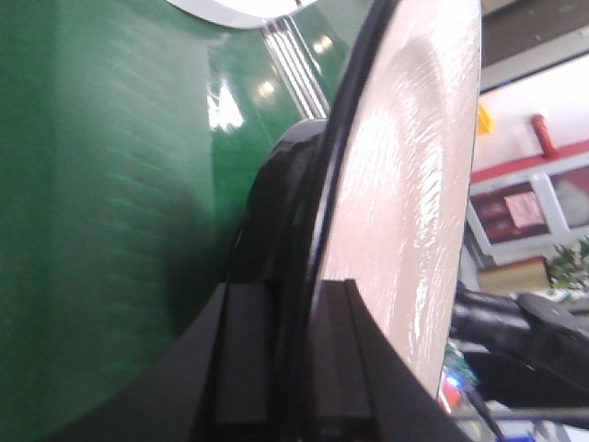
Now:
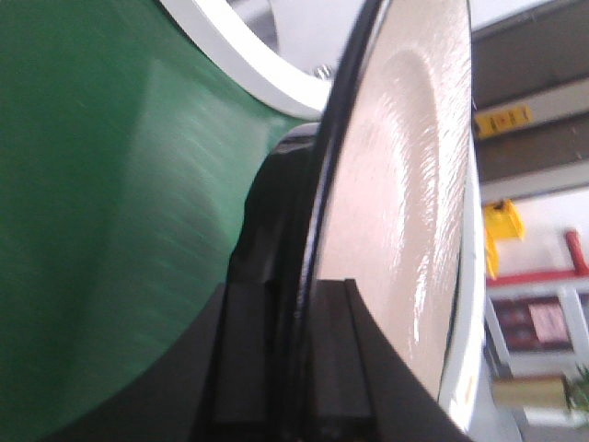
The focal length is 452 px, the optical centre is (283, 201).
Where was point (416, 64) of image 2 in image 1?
moved
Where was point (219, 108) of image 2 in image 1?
[146, 28]
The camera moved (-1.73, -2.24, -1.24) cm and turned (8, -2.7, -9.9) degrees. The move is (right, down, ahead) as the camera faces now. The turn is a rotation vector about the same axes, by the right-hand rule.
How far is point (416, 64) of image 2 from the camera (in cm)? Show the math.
Match in image 1: it moved, so can't triangulate
Depth: about 18.3 cm
